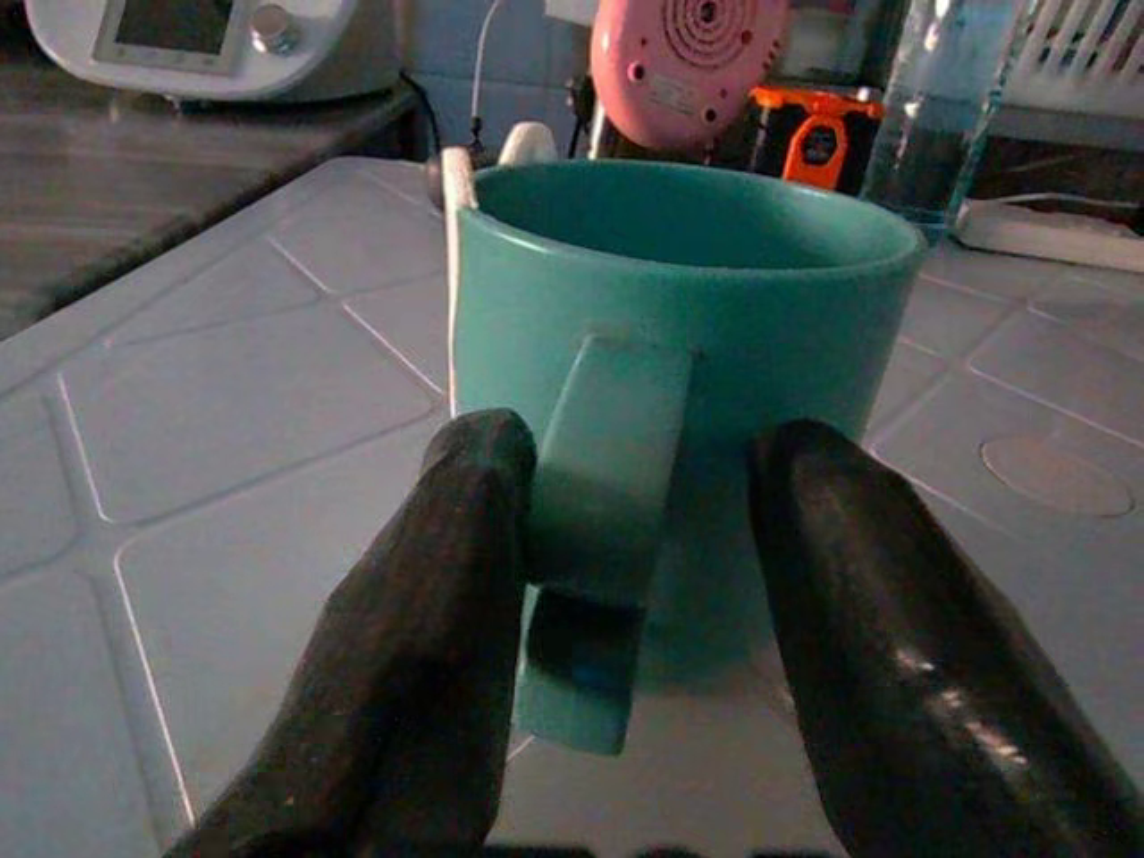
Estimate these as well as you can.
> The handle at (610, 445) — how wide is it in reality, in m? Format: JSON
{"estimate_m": 0.014}
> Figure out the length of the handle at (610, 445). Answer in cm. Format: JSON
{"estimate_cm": 5.2}
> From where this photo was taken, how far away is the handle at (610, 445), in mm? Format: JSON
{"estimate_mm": 85}
